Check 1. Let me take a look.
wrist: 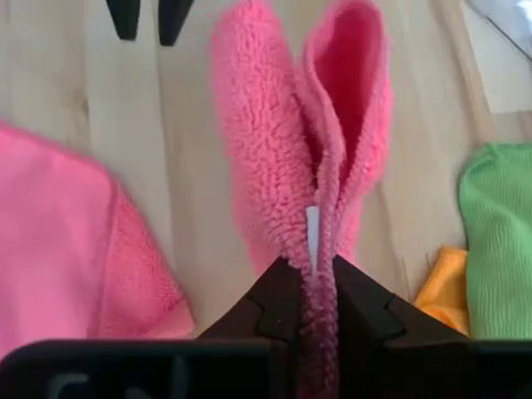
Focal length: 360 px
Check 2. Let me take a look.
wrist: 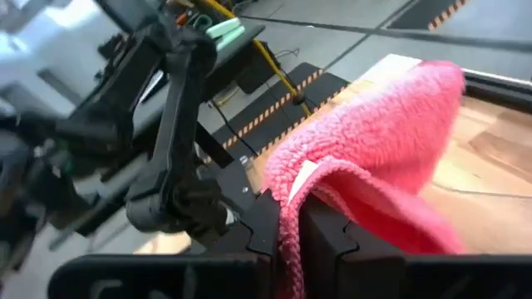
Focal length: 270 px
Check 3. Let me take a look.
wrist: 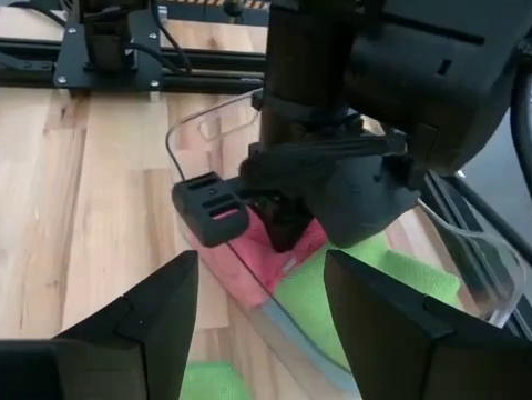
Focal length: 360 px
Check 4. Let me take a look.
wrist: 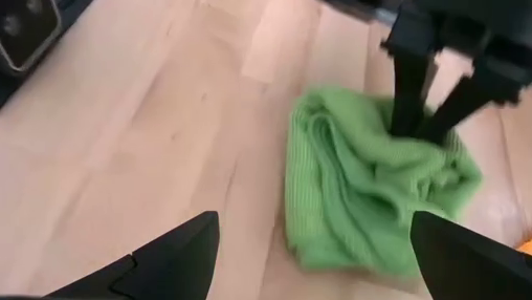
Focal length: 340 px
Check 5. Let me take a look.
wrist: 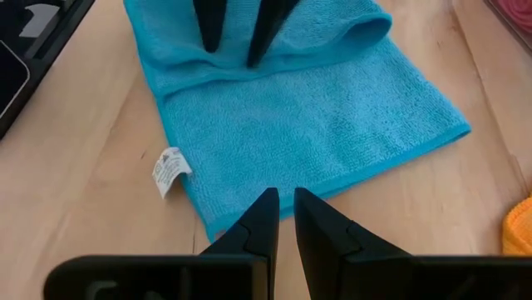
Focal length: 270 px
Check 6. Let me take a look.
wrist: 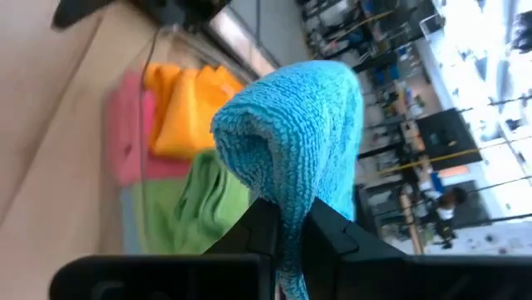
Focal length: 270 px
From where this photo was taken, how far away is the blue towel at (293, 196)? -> It's roughly 8.5 centimetres from the lens.
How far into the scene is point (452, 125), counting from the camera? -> Roughly 256.3 centimetres from the viewpoint.
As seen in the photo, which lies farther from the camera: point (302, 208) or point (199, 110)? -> Looks like point (199, 110).
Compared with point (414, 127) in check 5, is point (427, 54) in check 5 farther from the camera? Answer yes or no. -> yes
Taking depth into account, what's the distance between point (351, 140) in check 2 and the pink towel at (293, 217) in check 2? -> Straight line: 4.3 centimetres.
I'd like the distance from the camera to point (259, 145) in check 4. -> The depth is 20.9 centimetres.
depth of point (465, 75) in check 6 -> Its depth is about 323.2 centimetres.
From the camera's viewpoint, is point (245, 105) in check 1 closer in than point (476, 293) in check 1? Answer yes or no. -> yes
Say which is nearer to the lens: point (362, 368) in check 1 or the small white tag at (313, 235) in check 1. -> Point (362, 368) in check 1 is closer.
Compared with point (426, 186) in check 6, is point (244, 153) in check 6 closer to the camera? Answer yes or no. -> yes
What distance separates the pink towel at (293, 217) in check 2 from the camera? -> Somewhere near 8.4 centimetres.
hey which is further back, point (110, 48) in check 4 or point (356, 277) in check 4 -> The farther one is point (110, 48) in check 4.
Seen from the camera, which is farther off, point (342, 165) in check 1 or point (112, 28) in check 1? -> Point (112, 28) in check 1 is further.
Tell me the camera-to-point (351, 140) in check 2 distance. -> About 10.8 centimetres from the camera.
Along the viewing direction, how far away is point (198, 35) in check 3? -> Maybe 55.2 centimetres.
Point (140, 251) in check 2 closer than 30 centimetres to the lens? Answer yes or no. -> no
